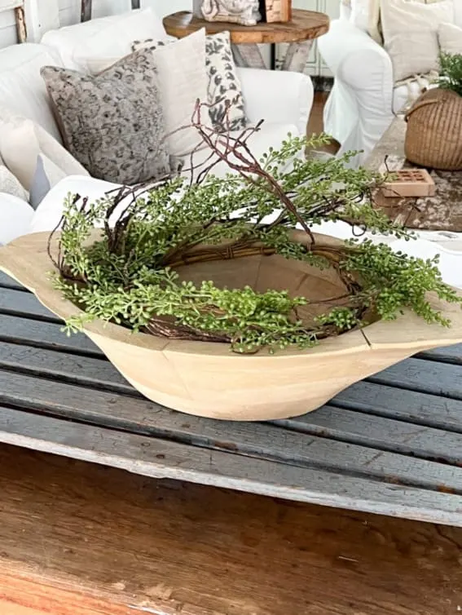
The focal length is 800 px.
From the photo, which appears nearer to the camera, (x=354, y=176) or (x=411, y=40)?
(x=354, y=176)

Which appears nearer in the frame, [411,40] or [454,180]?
[454,180]

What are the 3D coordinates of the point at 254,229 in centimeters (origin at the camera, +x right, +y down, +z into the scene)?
(3, -9, 98)

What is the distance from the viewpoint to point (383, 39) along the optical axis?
4.16 meters

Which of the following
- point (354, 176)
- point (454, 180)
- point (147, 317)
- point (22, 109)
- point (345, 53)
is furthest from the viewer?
point (345, 53)

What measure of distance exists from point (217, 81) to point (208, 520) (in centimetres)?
238

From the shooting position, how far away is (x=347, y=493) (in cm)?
75

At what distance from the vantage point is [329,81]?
5.71m

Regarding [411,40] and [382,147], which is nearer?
[382,147]

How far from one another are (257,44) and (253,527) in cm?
301

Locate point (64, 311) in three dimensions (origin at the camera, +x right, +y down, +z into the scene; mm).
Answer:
(-164, 4, 795)

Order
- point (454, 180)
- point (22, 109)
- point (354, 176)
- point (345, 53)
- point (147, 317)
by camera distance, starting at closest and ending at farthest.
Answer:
point (147, 317), point (354, 176), point (22, 109), point (454, 180), point (345, 53)

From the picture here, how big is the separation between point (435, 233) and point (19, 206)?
854 millimetres

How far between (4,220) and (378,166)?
66.2 inches

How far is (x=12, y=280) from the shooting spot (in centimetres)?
122

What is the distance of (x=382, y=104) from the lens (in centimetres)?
396

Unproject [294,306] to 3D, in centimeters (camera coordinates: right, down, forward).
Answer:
(6, 0, 80)

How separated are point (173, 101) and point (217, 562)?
85.8 inches

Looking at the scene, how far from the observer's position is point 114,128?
2.37m

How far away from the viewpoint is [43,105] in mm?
2379

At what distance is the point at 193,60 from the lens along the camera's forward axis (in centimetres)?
284

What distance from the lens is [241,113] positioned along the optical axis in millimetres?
3045

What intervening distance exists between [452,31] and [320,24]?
2.88 ft
